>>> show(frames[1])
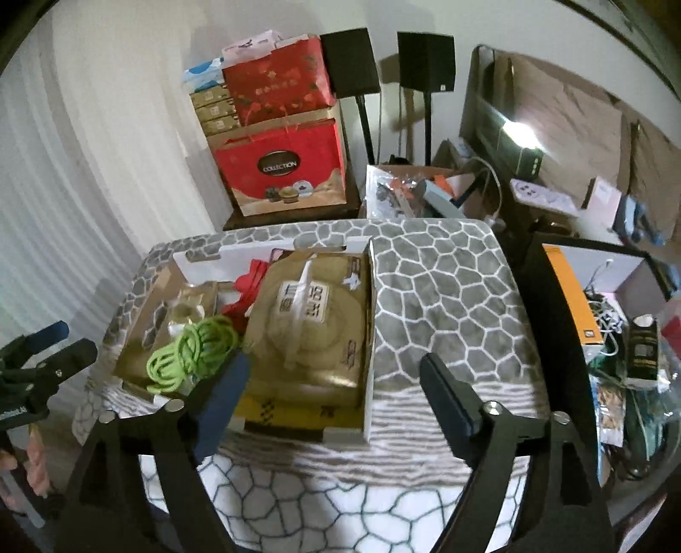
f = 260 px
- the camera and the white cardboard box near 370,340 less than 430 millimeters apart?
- Yes
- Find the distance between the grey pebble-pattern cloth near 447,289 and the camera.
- 266 millimeters
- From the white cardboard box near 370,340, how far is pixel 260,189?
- 635 millimeters
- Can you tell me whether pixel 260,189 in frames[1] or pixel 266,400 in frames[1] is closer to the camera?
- Pixel 266,400 in frames[1]
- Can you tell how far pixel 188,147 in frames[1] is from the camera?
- 590 millimeters
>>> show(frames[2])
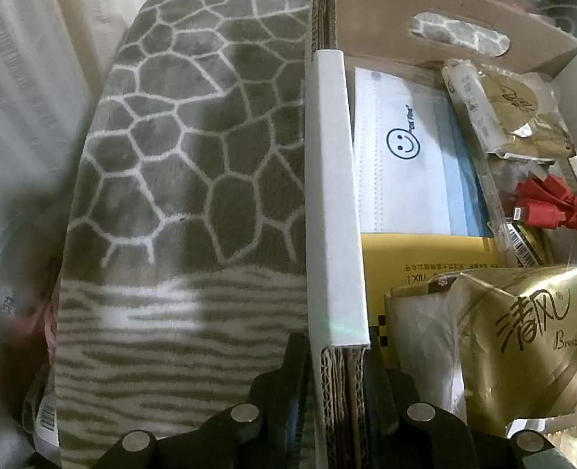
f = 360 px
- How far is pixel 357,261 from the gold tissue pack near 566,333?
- 68 millimeters
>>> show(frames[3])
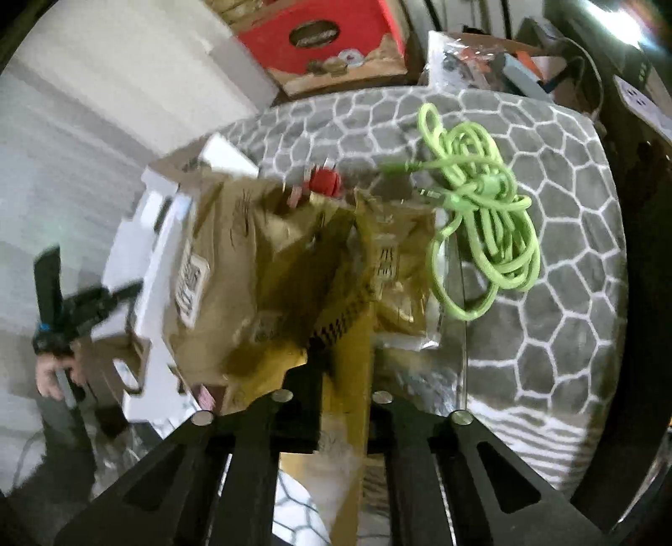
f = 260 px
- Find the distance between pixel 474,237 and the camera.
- 119 millimeters
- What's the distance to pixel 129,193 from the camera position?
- 438 millimeters
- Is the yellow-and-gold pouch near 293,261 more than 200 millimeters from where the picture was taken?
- No
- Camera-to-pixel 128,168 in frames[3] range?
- 391 millimeters
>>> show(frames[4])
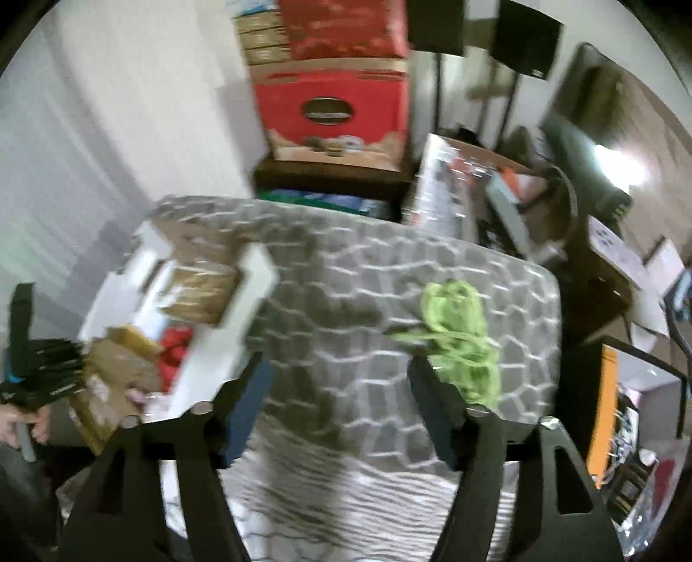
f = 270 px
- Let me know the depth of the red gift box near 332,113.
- 483 millimeters
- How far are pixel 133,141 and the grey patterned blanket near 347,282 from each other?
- 434 millimeters
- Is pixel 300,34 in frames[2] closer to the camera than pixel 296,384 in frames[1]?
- No
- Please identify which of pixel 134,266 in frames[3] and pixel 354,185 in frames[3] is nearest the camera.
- Pixel 354,185 in frames[3]
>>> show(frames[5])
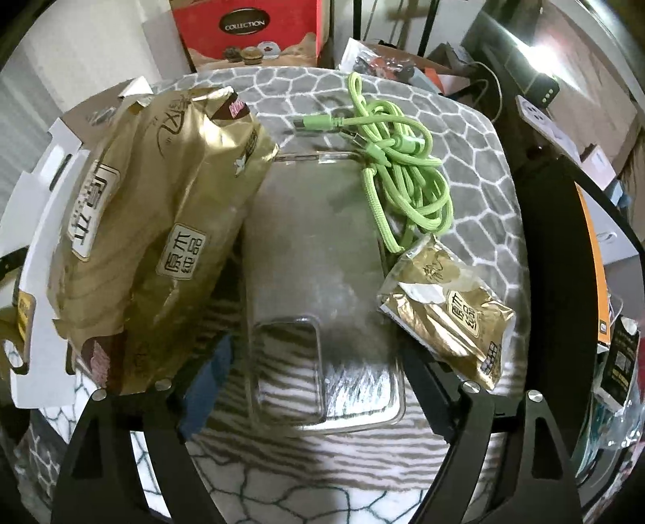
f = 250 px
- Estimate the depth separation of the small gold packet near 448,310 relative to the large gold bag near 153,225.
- 31 millimeters
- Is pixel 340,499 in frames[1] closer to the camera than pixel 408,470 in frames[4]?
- Yes
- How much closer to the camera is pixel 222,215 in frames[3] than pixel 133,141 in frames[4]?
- 191 millimeters
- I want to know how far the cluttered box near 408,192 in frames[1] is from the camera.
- 680 millimeters
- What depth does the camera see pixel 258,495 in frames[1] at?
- 153 millimeters
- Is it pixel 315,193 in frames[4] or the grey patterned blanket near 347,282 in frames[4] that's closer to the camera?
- The grey patterned blanket near 347,282 in frames[4]
